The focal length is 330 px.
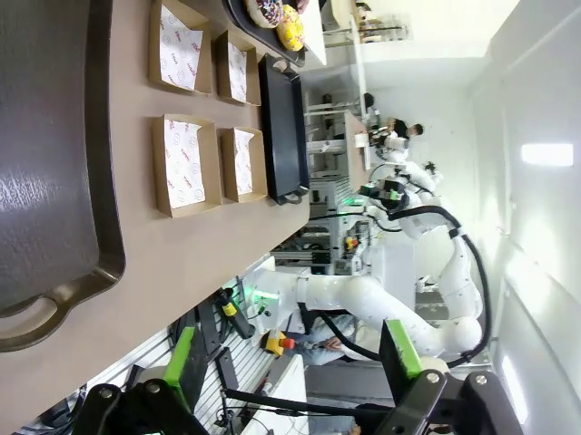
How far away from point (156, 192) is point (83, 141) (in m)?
0.140

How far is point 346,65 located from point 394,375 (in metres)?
4.140

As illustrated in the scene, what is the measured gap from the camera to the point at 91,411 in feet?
0.250

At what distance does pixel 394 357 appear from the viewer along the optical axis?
0.106m

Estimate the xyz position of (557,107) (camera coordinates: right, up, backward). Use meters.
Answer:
(2.021, 0.866, -1.780)

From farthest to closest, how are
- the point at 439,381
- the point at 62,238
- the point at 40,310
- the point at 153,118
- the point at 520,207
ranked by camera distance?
1. the point at 520,207
2. the point at 153,118
3. the point at 62,238
4. the point at 40,310
5. the point at 439,381

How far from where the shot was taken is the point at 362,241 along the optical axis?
9.594ft

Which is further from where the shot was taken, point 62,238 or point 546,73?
point 546,73

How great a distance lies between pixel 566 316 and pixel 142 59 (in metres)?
2.825

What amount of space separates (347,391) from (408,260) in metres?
1.561

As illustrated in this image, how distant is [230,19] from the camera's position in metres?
0.602

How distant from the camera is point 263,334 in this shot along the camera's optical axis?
1099 millimetres

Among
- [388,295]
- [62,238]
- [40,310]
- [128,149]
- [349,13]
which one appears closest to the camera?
[40,310]

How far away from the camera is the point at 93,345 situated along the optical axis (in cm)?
31.3

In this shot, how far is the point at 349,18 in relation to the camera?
3038 millimetres

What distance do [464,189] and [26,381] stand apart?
4872 mm

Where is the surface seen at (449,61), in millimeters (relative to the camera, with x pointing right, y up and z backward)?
(1978, 1997, -3412)

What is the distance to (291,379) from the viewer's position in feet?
3.955

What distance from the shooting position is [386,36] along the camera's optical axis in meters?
3.851

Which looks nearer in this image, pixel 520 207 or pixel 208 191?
pixel 208 191

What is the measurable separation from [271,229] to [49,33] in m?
0.653

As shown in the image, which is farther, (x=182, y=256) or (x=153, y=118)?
(x=182, y=256)

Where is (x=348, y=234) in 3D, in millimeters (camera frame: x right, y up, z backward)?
(468, -101, -2643)
